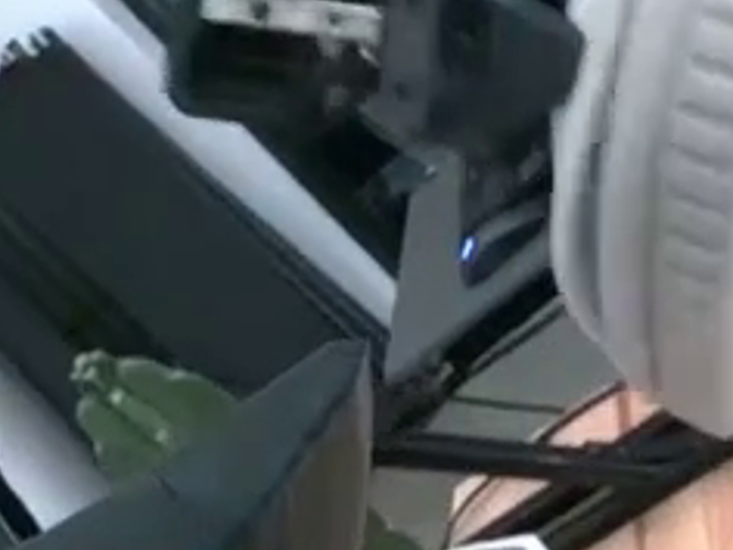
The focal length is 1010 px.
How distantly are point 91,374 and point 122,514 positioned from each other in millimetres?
419

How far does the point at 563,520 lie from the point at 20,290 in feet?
1.355

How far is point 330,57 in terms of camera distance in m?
0.276

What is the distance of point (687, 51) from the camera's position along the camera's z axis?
0.636 feet

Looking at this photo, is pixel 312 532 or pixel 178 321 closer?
pixel 312 532

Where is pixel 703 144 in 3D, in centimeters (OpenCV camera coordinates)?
(6.8, -2.6, 19.6)

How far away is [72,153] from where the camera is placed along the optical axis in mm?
3360

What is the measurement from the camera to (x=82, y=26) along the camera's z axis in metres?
3.597

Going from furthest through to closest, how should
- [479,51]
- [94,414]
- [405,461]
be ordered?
1. [405,461]
2. [94,414]
3. [479,51]

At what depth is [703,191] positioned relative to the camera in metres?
0.198

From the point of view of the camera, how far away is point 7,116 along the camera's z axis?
334.4 centimetres

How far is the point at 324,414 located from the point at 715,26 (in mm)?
142

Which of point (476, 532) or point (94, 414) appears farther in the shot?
point (476, 532)

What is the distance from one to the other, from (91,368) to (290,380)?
0.399 metres

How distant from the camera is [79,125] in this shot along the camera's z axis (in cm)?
338.8

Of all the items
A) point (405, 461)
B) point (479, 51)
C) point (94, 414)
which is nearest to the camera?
point (479, 51)

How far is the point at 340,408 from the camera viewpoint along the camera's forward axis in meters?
0.088

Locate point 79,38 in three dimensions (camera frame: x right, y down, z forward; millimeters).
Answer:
(-990, -829, 3595)

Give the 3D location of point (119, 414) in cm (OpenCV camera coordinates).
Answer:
(-10.8, 6.2, 47.1)

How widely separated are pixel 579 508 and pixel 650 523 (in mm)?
62

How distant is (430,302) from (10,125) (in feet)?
8.279

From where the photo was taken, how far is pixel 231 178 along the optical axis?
363.3cm

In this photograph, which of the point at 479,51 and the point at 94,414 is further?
the point at 94,414
